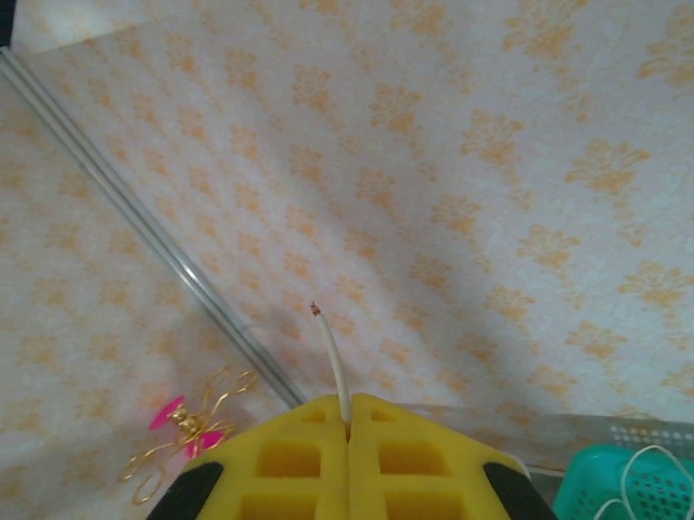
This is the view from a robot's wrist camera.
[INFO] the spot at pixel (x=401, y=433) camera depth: 7.3 cm
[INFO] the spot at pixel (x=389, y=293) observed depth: 56.9 cm
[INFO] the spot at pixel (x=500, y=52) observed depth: 32.4 cm
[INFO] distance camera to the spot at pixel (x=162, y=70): 53.8 cm
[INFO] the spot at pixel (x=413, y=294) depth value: 54.5 cm
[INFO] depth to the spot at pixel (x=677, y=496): 41.6 cm
